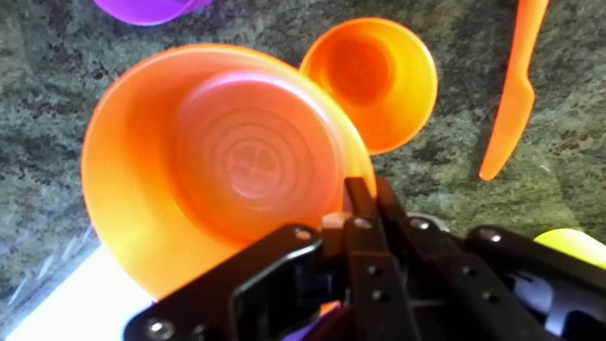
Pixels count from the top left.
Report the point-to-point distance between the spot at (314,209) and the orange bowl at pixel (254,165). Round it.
4 centimetres.

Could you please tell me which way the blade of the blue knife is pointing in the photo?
The knife is actually orange rather than blue, and its blade points towards the bottom of the photo.

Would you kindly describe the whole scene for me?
A black mechanical gripper reaches in from the bottom of the photo, over a mottled grey-green surface. Several brightly coloured pieces of tableware are spread out there, including a large bowl, a smaller cup and a knife. Parts of other colourful items show at the edges, and there is a very bright white area at the lower left.

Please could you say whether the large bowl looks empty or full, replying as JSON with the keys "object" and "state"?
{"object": "large bowl", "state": "empty"}

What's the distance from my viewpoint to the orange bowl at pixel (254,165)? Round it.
20 centimetres.

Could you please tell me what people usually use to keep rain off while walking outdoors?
An umbrella or a raincoat.

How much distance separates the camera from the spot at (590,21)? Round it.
29 centimetres.

